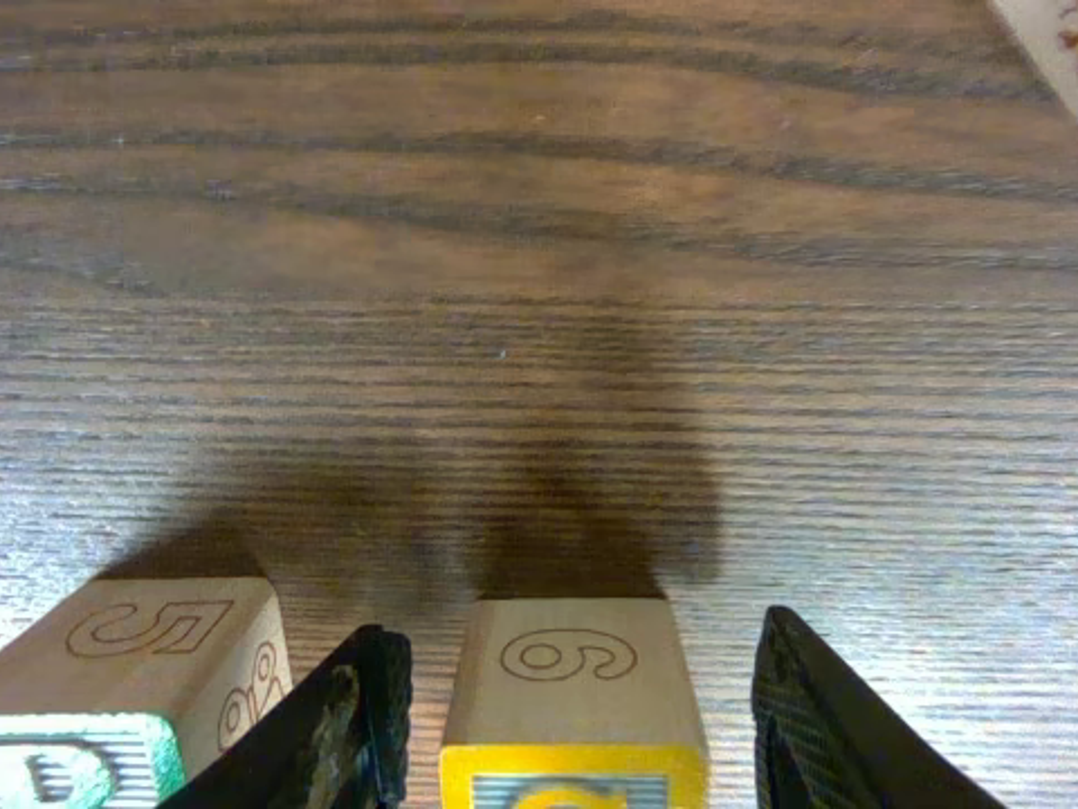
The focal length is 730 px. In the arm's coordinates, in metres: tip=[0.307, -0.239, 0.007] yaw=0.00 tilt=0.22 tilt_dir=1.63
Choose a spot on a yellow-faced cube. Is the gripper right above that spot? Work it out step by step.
Yellow-faced cube: pixel (571, 729)
Where the gripper would land: (549, 664)
Error right in the picture ≈ 0.003 m
Error up in the picture ≈ 0.001 m
Picture right, in the arm's axes = (cos(yaw), sin(yaw)) = (cos(0.00), sin(0.00)) = (1.000, 0.000)
Picture up, in the arm's axes = (-sin(yaw), cos(yaw)) = (0.000, 1.000)
Move = error right * picture right + error up * picture up = 0.003 * (1.000, 0.000) + 0.001 * (0.000, 1.000) = (0.003, 0.001) m
Target = tip + move = (0.307, -0.239) + (0.003, 0.001) = (0.310, -0.238) m
Distance to move = sqrt(0.003^2 + 0.001^2) = 0.003 m
Lined up (within 0.02 m)? 0.003 < 0.02, so yes
